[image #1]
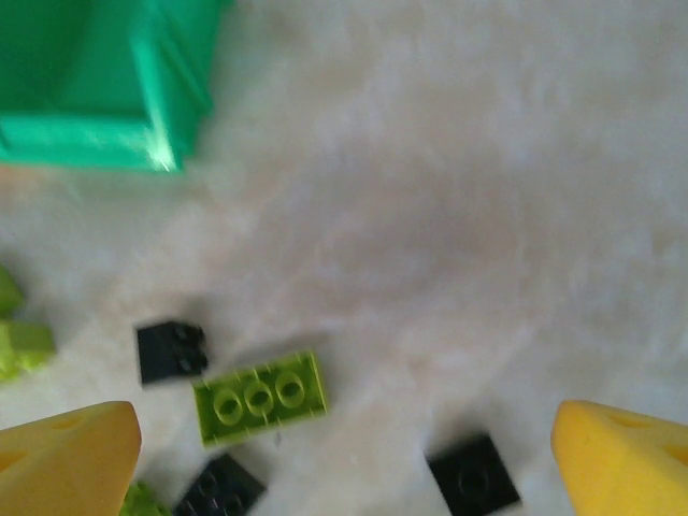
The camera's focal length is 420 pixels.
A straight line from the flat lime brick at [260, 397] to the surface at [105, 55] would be 10.4 in long.
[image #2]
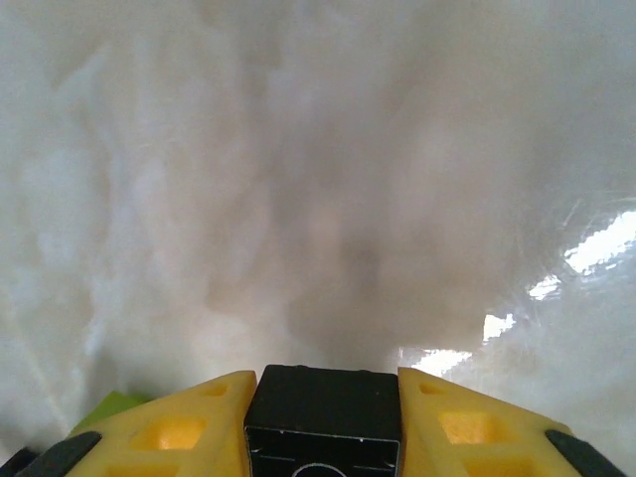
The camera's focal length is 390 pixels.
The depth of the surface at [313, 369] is 3.4 in.
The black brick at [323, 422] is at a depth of 2.9 in.
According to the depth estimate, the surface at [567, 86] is 2.9 in from the camera.
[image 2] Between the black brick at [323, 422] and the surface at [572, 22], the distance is 3.4 in.
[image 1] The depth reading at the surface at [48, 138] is 9.4 in.
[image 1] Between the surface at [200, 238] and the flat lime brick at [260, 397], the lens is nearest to the flat lime brick at [260, 397].
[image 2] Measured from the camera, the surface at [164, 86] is 3.7 in away.
